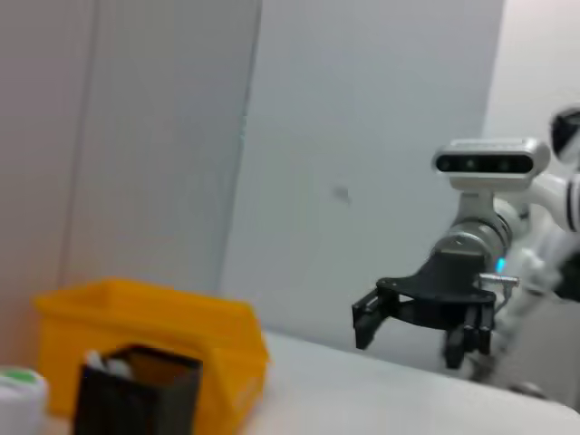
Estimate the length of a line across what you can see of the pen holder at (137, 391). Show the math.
True size ≈ 9.2 cm
Edge pixels: (78, 389), (198, 389)
Apparent size = 198 - 78 = 120 px
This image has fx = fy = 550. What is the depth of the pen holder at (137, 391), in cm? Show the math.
Distance = focal length · true size / apparent size = 550 · 9.2 / 120 = 42.2 cm
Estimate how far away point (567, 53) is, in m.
2.150
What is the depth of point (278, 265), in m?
0.991
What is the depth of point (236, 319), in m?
0.641
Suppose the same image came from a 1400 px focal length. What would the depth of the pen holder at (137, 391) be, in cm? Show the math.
Distance = focal length · true size / apparent size = 1400 · 9.2 / 120 = 107.3 cm
